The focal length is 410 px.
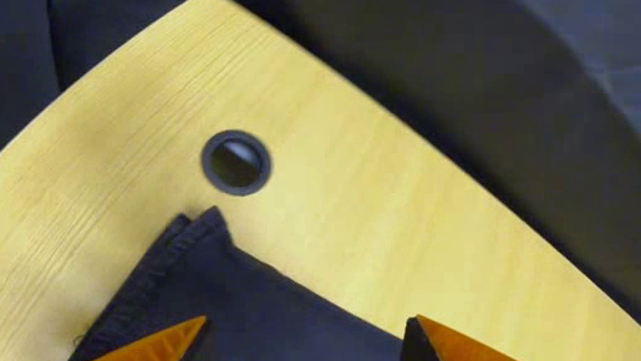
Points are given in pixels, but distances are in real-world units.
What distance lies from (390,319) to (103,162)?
0.245 m

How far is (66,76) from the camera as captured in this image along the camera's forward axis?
20.53 inches

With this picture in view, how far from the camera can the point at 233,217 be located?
265 millimetres

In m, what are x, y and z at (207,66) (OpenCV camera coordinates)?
(-0.092, -0.105, 0.302)

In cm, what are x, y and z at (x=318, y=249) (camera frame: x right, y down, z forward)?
(-0.2, 5.7, 28.5)

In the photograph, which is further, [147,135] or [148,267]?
[147,135]

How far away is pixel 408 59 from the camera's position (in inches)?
12.94

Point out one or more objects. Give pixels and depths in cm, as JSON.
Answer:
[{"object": "wooden table", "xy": [64, 213], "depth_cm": 21.3}]

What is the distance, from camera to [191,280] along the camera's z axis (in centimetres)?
23.1

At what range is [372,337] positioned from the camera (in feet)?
0.893

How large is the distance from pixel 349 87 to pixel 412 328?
277 millimetres

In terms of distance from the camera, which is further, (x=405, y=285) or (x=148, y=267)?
(x=405, y=285)

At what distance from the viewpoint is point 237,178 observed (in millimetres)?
277

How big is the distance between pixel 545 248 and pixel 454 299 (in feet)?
0.584

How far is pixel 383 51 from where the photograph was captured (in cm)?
33.5

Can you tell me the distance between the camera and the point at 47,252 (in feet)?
0.656

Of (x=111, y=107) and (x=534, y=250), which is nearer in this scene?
(x=111, y=107)

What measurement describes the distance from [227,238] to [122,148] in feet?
0.328
